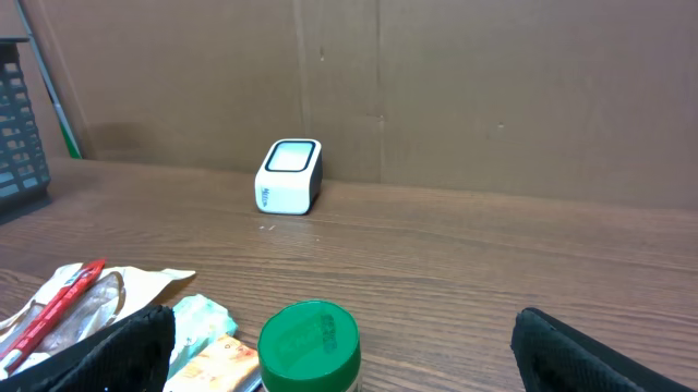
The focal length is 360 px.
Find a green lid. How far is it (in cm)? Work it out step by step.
Pixel: (309, 347)
Edges: (259, 346), (359, 346)
Size in pixels = 359 - 259 = 100 px
Physical size ≈ 6.3 cm
Distance from the camera = focal length · physical size / size in pixels = 360 · 6.3 / 100 = 22.7 cm
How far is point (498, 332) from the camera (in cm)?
32.5
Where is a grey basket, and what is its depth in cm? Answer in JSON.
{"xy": [25, 179], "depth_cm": 60.2}
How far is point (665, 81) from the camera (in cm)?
45.8
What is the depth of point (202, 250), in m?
0.480
